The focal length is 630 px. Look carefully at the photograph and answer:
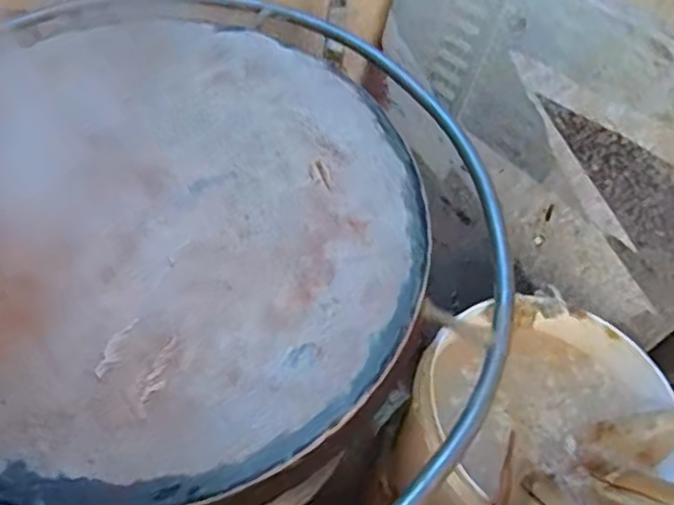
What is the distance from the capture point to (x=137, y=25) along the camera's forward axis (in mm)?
844

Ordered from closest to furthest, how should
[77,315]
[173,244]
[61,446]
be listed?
[61,446]
[77,315]
[173,244]

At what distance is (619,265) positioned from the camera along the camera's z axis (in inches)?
37.20

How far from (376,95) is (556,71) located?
12.83 inches

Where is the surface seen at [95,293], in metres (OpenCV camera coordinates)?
(-0.238, 0.041, 0.591)

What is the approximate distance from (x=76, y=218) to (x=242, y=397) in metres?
0.264

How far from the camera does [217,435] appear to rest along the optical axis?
540 millimetres

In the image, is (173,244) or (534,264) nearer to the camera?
(173,244)

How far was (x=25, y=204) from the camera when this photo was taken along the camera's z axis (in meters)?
0.642

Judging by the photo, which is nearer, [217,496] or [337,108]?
[217,496]

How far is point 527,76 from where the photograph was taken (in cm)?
91.3

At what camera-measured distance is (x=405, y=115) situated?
3.678ft

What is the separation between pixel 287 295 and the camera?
0.622 metres

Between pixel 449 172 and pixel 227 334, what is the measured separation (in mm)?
641

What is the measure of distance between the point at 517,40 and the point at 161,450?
709mm

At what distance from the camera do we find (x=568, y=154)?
0.921 m

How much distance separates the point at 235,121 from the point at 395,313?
301 millimetres

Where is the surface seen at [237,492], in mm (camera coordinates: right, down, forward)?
(-84, 198, 526)

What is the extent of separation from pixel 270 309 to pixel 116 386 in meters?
0.161

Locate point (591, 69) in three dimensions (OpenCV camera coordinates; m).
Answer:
(0.308, -0.228, 0.829)

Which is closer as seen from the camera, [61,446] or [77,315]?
[61,446]

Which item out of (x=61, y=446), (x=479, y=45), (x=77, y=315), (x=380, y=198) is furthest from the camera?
(x=479, y=45)

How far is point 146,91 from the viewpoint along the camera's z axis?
748 millimetres
